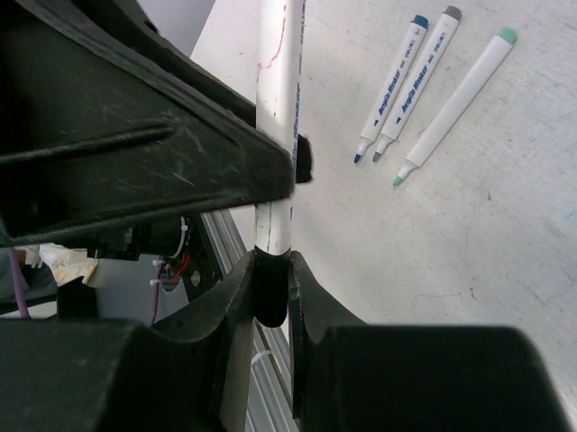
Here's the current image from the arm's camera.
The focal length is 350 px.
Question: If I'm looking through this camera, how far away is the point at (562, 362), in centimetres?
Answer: 17.0cm

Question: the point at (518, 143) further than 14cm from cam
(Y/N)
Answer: Y

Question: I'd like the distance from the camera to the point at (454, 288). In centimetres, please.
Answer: 21.3cm

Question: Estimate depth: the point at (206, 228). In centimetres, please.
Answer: 44.7cm

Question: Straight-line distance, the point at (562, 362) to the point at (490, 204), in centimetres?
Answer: 8.7cm

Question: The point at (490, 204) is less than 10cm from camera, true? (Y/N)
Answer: N

